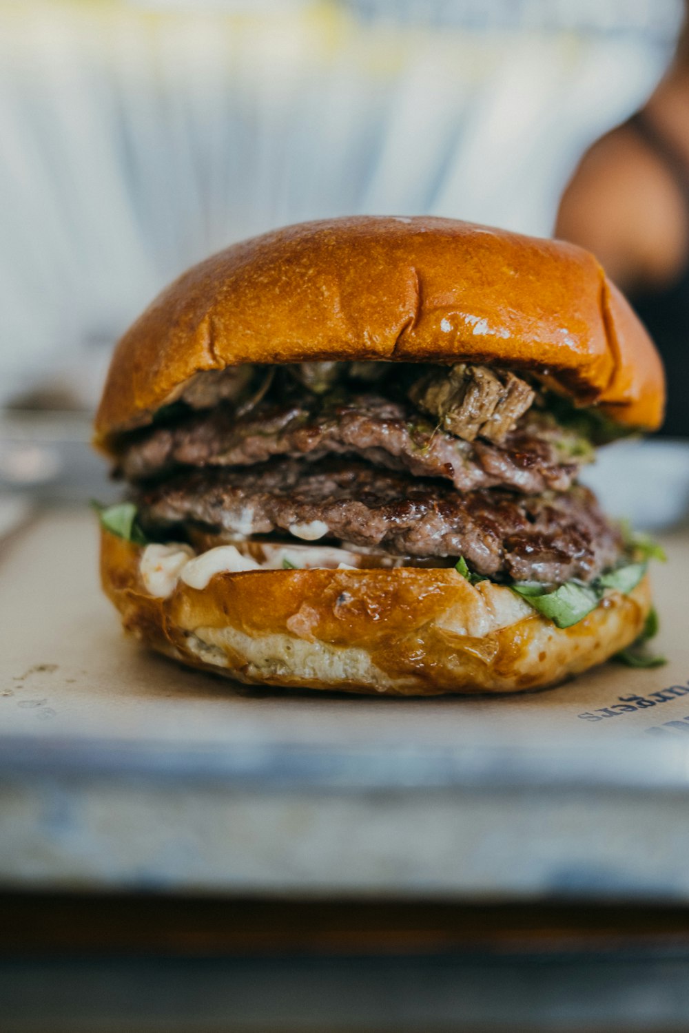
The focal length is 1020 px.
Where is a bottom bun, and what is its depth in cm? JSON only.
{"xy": [366, 630], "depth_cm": 19.6}
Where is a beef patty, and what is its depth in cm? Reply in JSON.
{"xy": [393, 518], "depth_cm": 20.5}
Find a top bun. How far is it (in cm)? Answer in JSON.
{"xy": [389, 315], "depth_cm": 19.2}
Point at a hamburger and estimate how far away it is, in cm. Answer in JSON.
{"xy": [380, 461], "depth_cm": 21.6}
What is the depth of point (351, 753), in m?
0.16
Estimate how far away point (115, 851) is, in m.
0.17
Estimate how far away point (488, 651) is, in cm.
19.8
